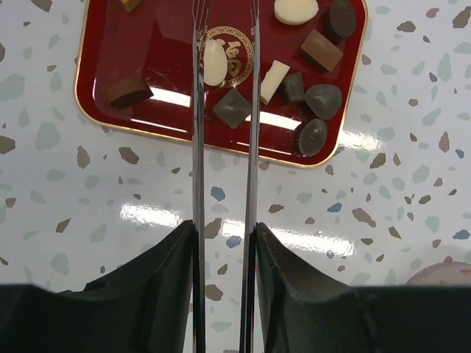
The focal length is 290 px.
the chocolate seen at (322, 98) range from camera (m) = 0.258
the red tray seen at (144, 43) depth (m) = 0.260
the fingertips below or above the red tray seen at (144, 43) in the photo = below
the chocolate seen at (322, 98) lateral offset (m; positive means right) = 0.084
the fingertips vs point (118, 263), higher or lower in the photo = higher
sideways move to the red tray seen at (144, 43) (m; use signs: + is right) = -0.078
